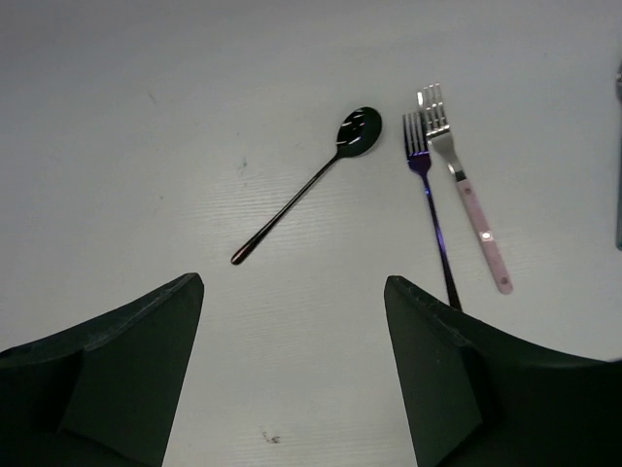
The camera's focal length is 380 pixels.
camera depth of the spot at pixel (x=589, y=202) (cm) = 36
range to the pink-handled fork seen at (x=471, y=209) (cm) = 36
distance the black spoon seen at (x=305, y=185) to the dark blue fork seen at (x=419, y=162) (cm) = 12
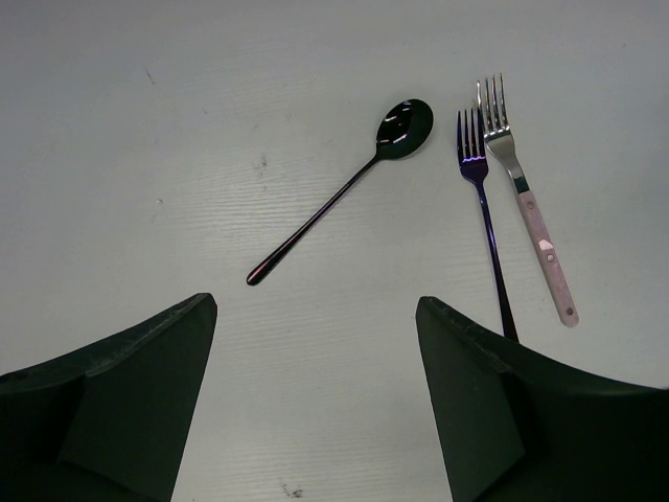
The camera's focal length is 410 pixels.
camera depth of the black spoon seen at (x=401, y=132) (cm) = 34
range to the table seen at (x=316, y=301) (cm) = 34
distance the pink-handled silver fork seen at (x=533, y=225) to the table seen at (x=316, y=301) (cm) = 19
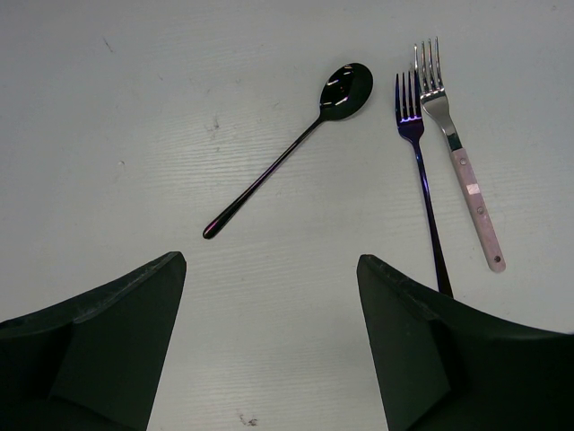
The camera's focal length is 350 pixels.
camera depth of the dark purple fork seen at (x=421, y=180) (cm) = 32
range to the dark spoon seen at (x=287, y=153) (cm) = 32
distance the pink-handled fork seen at (x=462, y=166) to the dark spoon seen at (x=287, y=153) (cm) = 16
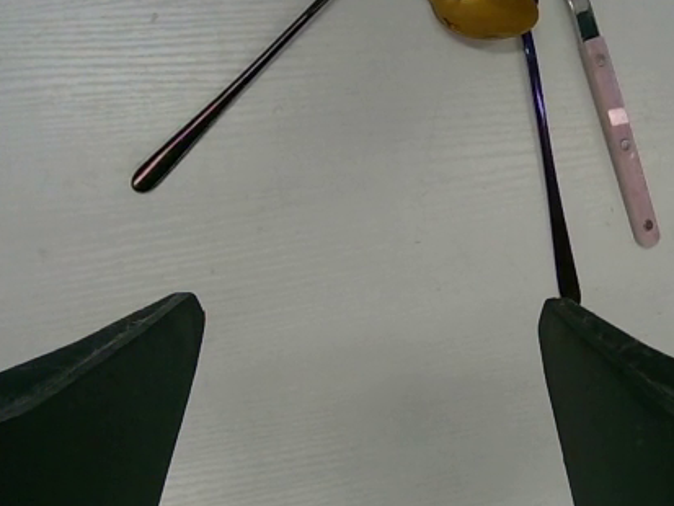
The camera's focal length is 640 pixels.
camera depth of the spot at pixel (x=292, y=260) (cm) = 32
range to the spot at pixel (x=309, y=433) (cm) = 32
distance the spot at pixel (x=575, y=23) to the spot at pixel (x=640, y=162) (cm) = 8
